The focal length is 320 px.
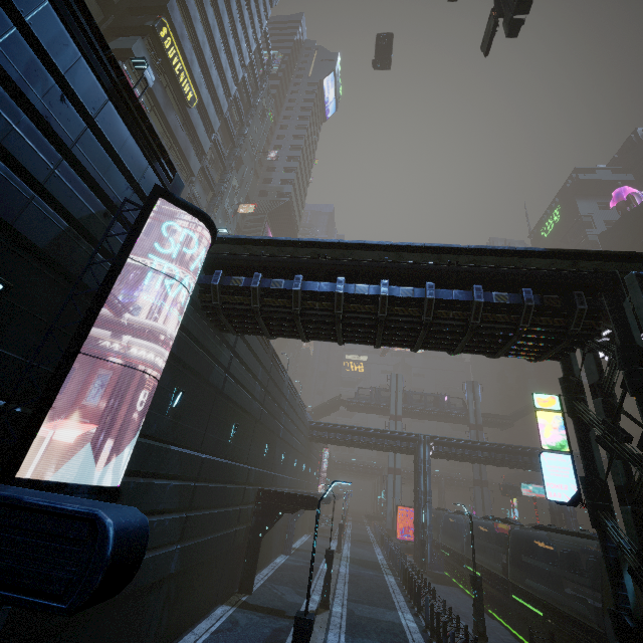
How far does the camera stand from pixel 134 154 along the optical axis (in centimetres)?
742

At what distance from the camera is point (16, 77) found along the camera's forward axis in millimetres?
4934

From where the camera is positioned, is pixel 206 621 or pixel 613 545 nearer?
pixel 613 545

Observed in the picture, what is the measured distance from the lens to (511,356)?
10.9 m

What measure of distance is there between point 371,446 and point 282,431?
615 inches

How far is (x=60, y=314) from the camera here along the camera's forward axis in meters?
5.90

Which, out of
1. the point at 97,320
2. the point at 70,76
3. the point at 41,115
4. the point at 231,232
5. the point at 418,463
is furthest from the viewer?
the point at 231,232

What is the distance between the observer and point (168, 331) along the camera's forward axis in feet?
29.9

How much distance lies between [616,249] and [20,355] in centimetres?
8119

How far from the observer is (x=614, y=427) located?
8.44 metres

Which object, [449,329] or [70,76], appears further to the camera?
[449,329]

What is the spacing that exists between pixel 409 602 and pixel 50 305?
24442mm

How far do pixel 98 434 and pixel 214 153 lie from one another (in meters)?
36.6

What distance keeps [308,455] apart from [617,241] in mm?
67325

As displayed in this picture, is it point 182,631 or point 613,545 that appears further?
point 182,631

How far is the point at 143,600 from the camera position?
368 inches

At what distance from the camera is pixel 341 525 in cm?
3266

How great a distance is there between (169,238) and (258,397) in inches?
429

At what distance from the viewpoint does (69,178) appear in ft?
19.4

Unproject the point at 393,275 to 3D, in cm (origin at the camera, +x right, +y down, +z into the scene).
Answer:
(220, -140, 984)

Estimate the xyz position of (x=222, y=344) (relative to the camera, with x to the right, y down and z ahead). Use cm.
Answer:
(-394, 90, 1279)

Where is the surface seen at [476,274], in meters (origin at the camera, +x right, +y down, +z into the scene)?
(4.56, -1.37, 9.45)

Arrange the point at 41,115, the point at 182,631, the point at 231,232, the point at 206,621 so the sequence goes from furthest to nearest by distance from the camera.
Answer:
the point at 231,232
the point at 206,621
the point at 182,631
the point at 41,115
